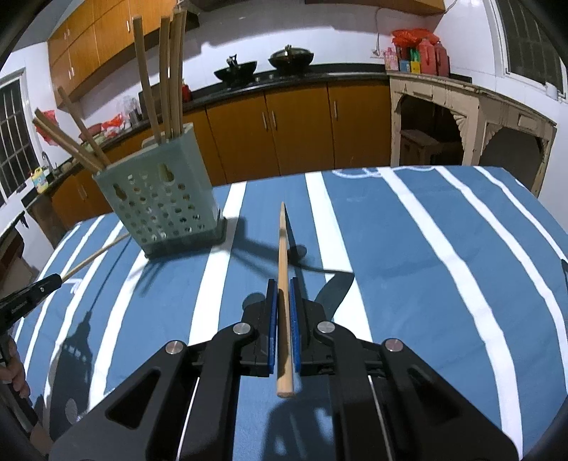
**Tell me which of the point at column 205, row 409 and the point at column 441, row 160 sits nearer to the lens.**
Going with the point at column 205, row 409.

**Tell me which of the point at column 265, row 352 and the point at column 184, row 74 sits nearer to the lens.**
Going with the point at column 265, row 352.

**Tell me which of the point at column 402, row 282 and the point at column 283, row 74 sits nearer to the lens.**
Going with the point at column 402, row 282.

